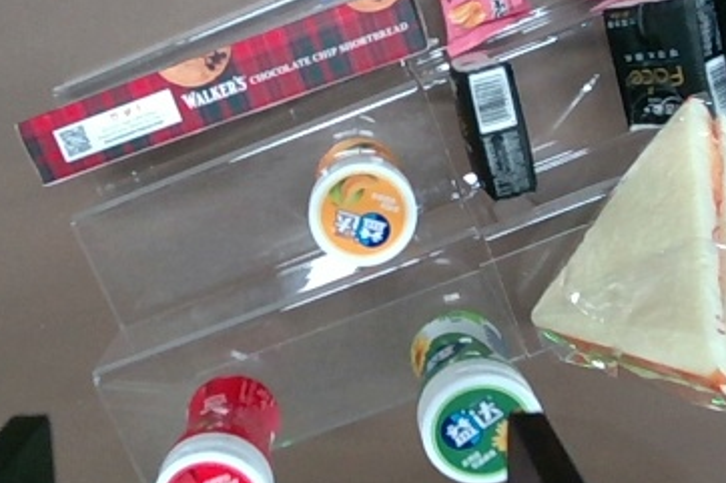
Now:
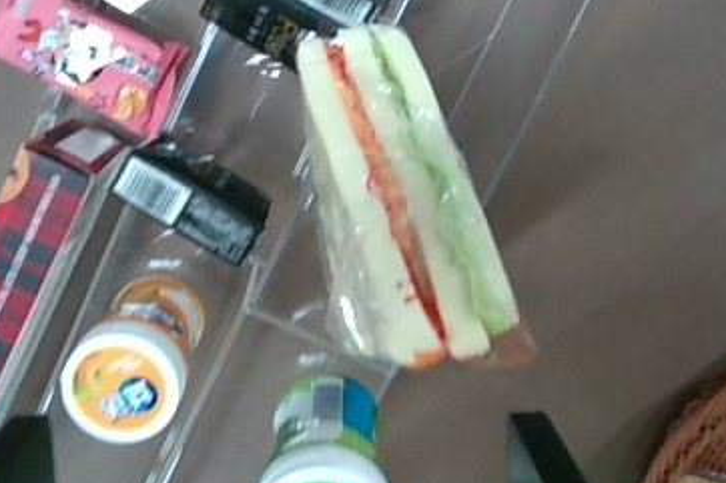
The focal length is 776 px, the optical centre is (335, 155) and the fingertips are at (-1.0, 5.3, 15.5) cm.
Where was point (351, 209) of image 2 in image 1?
[700, 241]
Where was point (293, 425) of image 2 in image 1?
[464, 341]
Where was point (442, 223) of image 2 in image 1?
out of view
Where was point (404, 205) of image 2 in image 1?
out of view
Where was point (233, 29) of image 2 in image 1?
[619, 41]
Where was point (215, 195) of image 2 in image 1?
[526, 140]
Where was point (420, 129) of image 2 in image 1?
out of view
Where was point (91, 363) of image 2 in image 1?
[363, 181]
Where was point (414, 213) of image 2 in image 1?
out of view
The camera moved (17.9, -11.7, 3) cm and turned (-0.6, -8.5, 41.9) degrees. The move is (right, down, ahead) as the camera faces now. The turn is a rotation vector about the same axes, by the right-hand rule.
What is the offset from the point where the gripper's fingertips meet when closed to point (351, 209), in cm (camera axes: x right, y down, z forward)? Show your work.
Same point in image 1: (700, 241)
Lens distortion: small
Corrected for the turn = (700, 241) rotated by (0.6, 8.5, -41.9) degrees = (800, -91)
Parallax in x = 800 − 351 = 449 px
Pixels from centre = 800 − 335 = 465 px
Depth = (focal length × move right − pixels from centre × move ahead) ÷ parallax = (776 × 17.9 − 465 × 3) ÷ 449 = (13890.4 − 1395) ÷ 449 = 12495.4 ÷ 449 = 27.8 cm
Right of the camera = (x − centre x) × depth ÷ focal length = (351 − 335) × 27.8 ÷ 776 = 0.6 cm
Down from the camera = (y − centre y) × depth ÷ focal length = (209 − 155) × 27.8 ÷ 776 = 1.9 cm
From the fingertips = (right, down, depth) − fingertips = (0.6, 1.9, 27.8) − (-1.0, 5.3, 15.5) = (1.6, -3.4, 12.3) cm
Would closing now pinch that exact spot? no
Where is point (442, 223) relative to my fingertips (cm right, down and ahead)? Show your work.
Same point in image 1: out of view, so can't triangulate
Depth ≈ 27.5 cm
Right of the camera = (x − centre x) × depth ÷ focal length = (442 − 335) × 27.5 ÷ 776 = 3.8 cm
Down from the camera = (y − centre y) × depth ÷ focal length = (223 − 155) × 27.5 ÷ 776 = 2.4 cm
From the fingertips = (right, down, depth) − fingertips = (3.8, 2.4, 27.5) − (-1.0, 5.3, 15.5) = (4.8, -2.9, 12.0) cm
Would closing now pinch that exact spot? no
